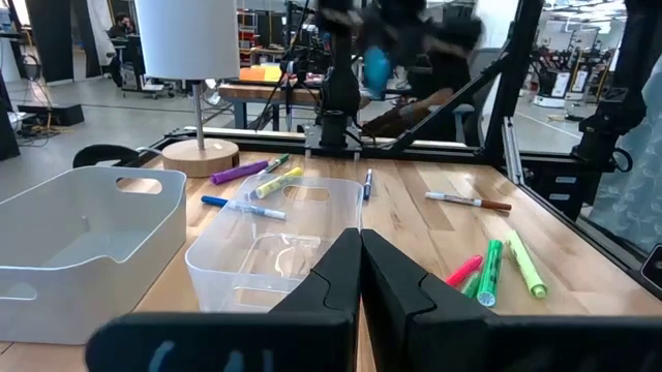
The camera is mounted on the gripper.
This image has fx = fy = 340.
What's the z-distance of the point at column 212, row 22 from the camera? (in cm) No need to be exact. 51 centimetres
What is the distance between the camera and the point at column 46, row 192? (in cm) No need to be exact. 35 centimetres
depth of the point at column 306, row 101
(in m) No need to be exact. 1.55 metres
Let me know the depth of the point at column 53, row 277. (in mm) 229 millimetres
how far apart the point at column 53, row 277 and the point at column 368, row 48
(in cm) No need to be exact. 35 centimetres
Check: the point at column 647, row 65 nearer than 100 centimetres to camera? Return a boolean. true
